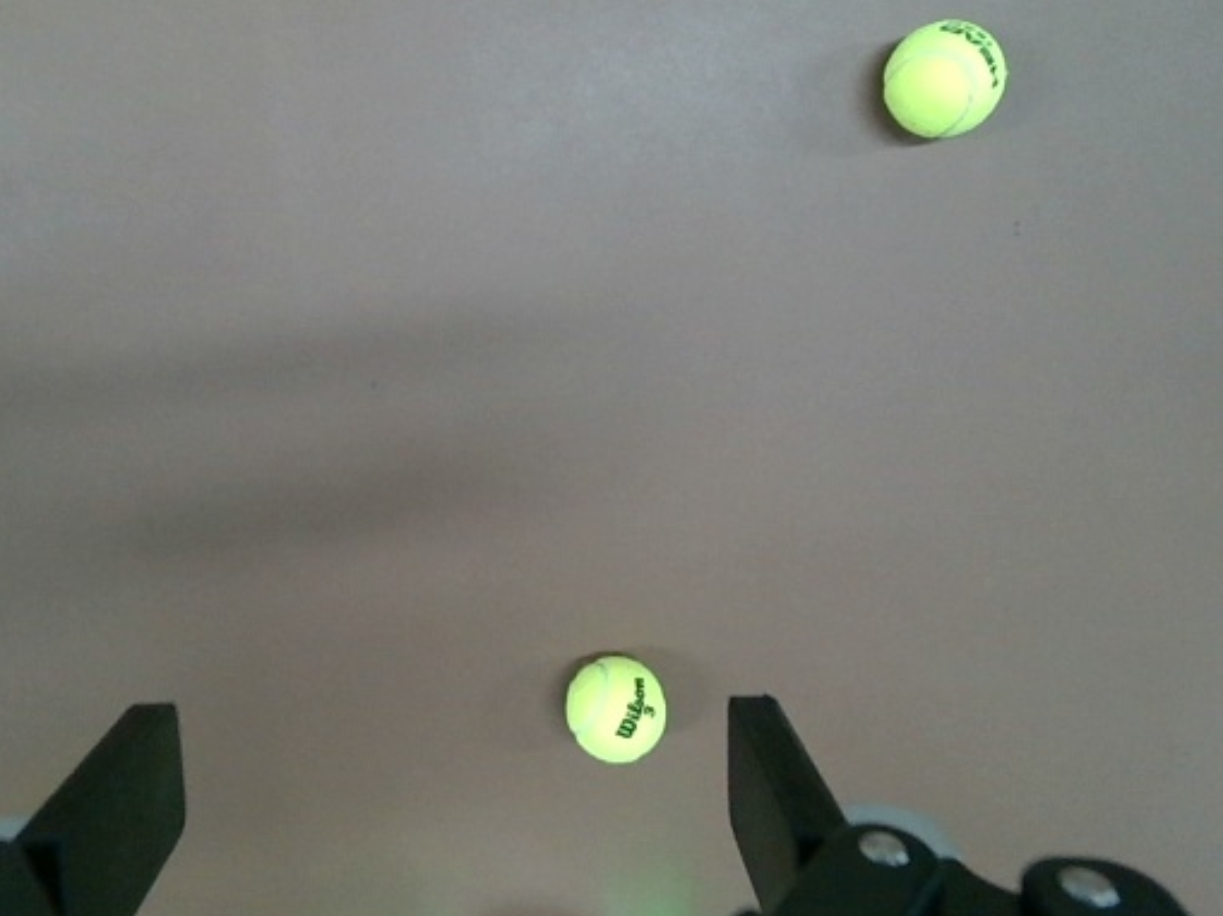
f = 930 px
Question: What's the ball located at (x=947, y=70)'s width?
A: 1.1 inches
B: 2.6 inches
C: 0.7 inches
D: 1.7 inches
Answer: B

